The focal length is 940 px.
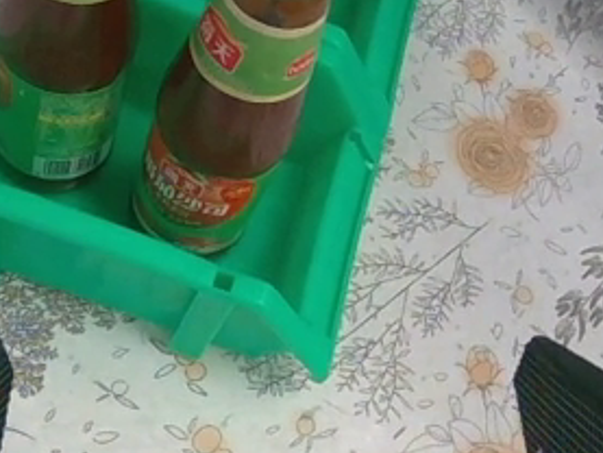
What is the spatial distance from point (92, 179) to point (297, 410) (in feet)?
0.442

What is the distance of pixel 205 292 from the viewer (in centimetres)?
32.9

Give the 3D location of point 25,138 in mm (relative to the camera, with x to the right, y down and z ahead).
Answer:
(-109, -35, 366)

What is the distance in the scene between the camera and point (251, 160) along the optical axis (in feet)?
1.097

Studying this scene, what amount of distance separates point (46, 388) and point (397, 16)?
0.242 m

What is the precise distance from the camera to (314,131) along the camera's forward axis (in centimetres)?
41.9

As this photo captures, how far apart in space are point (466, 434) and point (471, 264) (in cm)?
8.4

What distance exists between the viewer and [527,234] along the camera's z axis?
0.474 metres

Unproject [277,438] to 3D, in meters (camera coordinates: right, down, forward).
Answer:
(-0.010, 0.089, 0.391)

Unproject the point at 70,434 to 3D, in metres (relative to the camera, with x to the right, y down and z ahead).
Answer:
(-0.092, 0.082, 0.367)

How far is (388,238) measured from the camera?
449 millimetres

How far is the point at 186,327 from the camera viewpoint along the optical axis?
1.203ft

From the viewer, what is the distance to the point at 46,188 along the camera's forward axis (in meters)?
0.397

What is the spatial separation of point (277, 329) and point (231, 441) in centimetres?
6.9

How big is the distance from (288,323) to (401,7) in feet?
0.642

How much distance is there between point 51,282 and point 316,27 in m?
0.167

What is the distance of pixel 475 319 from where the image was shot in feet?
1.456

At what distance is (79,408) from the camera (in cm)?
37.3
